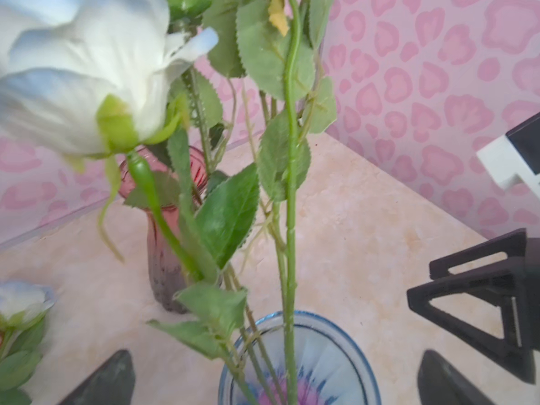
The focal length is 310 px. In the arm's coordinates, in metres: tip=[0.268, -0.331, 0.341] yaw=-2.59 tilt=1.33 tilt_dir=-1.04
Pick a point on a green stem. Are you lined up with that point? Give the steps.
Green stem: at (191, 269)
Where the gripper would land if lowered straight down: below the picture
Offset right in the picture: about -0.034 m
Offset up in the picture: about 0.047 m
Picture right, in the arm's axes = (cos(yaw), sin(yaw)) = (cos(-2.59), sin(-2.59)) = (-0.852, -0.524)
Picture up, in the arm's axes = (-sin(yaw), cos(yaw)) = (0.524, -0.852)
Move = offset right * picture right + offset up * picture up = -0.034 * (-0.852, -0.524) + 0.047 * (0.524, -0.852) = (0.054, -0.022) m
Goal = tip + move = (0.268, -0.331) + (0.054, -0.022) = (0.322, -0.353) m
Distance to move = sqrt(0.054^2 + (-0.022)^2) = 0.058 m
Lined up (within 0.02 m)? 0.058 >= 0.02, so no
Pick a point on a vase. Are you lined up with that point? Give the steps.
Vase: at (341, 402)
Where the gripper would land if lowered straight down: below the picture
Offset right in the picture: about 0.058 m
Offset up in the picture: about 0.033 m
Picture right, in the arm's axes = (cos(yaw), sin(yaw)) = (cos(-2.59), sin(-2.59)) = (-0.852, -0.524)
Picture up, in the arm's axes = (-sin(yaw), cos(yaw)) = (0.524, -0.852)
Move = offset right * picture right + offset up * picture up = 0.058 * (-0.852, -0.524) + 0.033 * (0.524, -0.852) = (-0.032, -0.059) m
Goal = tip + move = (0.268, -0.331) + (-0.032, -0.059) = (0.236, -0.390) m
Distance to move = sqrt((-0.032)^2 + (-0.059)^2) = 0.067 m
Lined up (within 0.02 m)? 0.067 >= 0.02, so no
